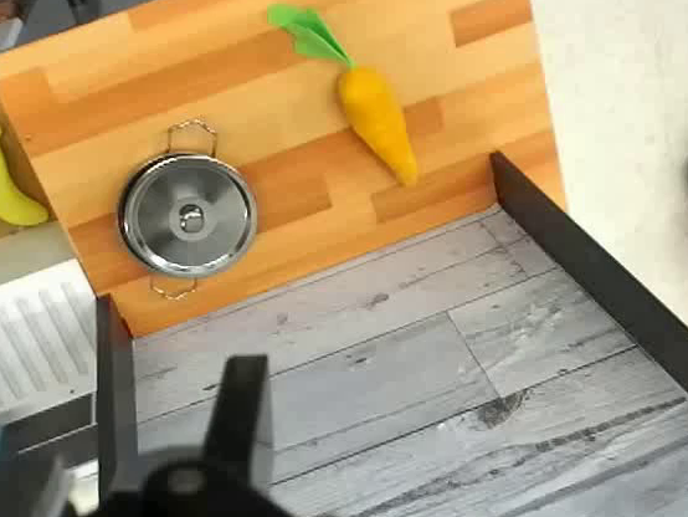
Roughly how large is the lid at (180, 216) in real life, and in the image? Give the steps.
True size ≈ 9.9 cm
Endpoints: (118, 216), (256, 216)
Size in pixels = 256 - 118 = 138 px
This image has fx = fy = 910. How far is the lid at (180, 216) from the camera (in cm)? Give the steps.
Depth = focal length * true size / size in pixels = 910 * 9.9 / 138 = 65.3 cm
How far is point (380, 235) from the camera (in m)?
0.75
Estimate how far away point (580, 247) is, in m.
0.62
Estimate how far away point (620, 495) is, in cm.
46.7
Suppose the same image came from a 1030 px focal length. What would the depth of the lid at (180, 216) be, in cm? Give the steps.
Depth = focal length * true size / size in pixels = 1030 * 9.9 / 138 = 73.9 cm
